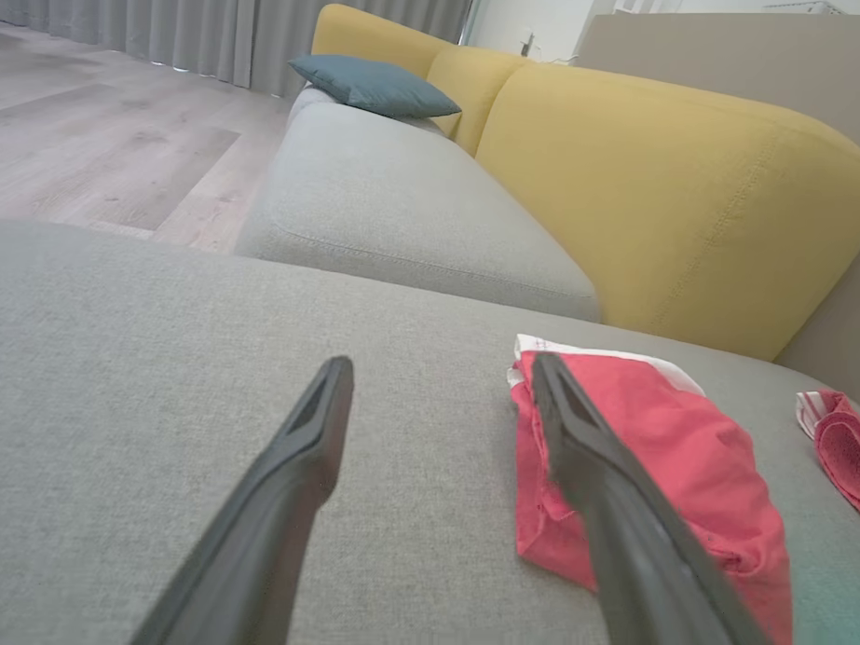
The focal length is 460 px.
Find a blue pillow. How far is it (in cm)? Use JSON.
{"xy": [375, 87], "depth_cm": 153.3}
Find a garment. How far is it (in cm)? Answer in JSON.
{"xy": [689, 446], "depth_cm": 25.2}
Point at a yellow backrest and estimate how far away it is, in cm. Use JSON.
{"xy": [698, 191], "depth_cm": 65.2}
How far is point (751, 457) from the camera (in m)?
0.26
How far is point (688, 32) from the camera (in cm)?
116.8
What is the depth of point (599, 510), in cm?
7.2
